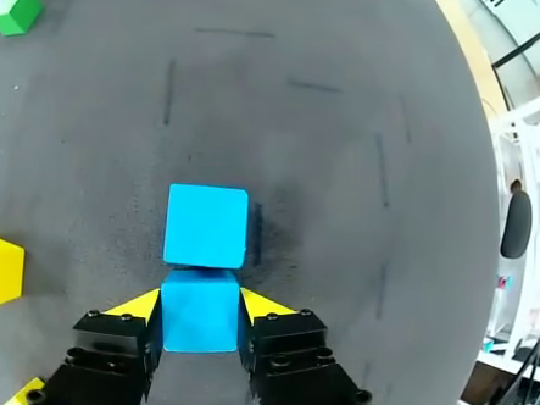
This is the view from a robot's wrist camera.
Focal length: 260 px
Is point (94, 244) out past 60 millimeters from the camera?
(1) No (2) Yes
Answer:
2
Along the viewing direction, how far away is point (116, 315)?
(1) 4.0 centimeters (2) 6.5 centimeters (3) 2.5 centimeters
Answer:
2
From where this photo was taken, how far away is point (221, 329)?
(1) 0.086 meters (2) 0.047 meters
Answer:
1
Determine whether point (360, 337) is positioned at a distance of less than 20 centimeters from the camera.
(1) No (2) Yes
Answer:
2
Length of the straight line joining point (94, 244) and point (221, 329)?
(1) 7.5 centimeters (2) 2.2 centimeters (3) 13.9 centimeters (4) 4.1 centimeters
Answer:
1
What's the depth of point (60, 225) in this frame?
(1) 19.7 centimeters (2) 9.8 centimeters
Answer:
2
